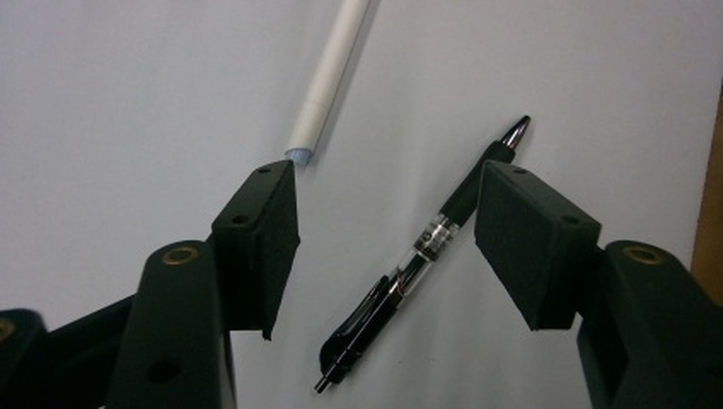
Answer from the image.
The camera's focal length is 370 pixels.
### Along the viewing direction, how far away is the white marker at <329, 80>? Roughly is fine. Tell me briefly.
Maybe 0.18 meters.

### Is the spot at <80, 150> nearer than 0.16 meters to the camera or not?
no

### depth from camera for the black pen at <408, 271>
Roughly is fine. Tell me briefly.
Around 0.17 meters.

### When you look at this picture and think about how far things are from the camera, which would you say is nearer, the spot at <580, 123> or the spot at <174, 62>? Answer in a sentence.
The spot at <580, 123> is closest.

